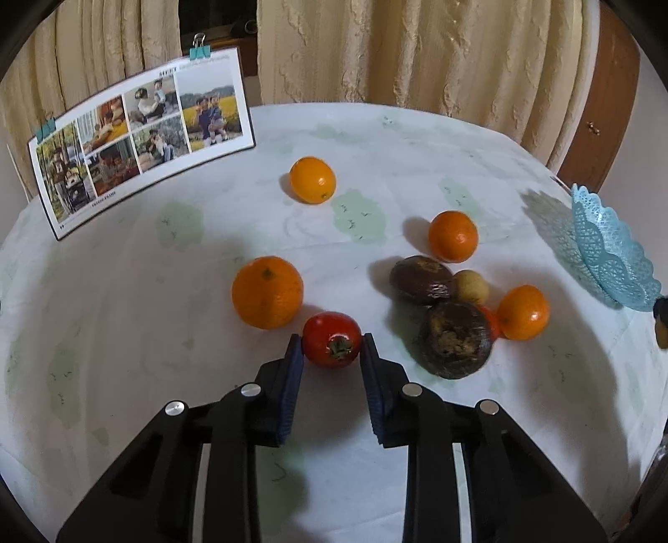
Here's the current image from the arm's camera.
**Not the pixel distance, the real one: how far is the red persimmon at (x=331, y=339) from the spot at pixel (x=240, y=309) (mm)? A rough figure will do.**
~49 mm.

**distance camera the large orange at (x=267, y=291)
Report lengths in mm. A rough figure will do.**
~123 mm.

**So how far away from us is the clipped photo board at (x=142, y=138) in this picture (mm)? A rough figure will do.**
~200 mm.

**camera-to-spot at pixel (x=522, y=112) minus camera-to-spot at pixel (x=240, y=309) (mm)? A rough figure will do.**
~440 mm.

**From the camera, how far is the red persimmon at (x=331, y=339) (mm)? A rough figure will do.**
~113 mm.

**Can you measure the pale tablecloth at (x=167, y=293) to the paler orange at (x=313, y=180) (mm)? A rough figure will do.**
~139 mm.

